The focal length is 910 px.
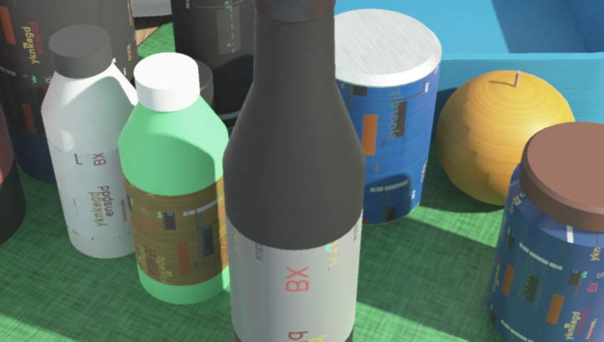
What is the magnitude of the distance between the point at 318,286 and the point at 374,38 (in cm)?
16.9

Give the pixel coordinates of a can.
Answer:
(389,104)

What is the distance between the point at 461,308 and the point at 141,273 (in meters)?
0.177

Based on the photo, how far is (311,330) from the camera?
15.96 inches

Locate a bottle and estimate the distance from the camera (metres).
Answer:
(175,182), 0.438 metres

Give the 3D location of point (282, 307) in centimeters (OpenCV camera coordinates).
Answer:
(-0.9, 5.9, 39.4)

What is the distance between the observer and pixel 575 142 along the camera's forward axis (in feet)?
1.418

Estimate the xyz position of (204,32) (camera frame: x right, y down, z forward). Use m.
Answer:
(-0.060, -0.085, 0.556)

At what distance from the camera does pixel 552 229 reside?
41.3 centimetres

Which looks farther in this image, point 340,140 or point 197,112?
point 197,112

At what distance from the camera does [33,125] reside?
0.540 meters

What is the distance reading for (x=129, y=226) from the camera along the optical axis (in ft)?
1.680

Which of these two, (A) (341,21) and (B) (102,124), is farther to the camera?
(A) (341,21)

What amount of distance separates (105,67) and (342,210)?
0.162 meters

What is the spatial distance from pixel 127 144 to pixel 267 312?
0.364 feet

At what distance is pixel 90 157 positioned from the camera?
472 millimetres

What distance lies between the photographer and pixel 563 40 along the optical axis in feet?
2.276

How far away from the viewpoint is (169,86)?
41.8 centimetres
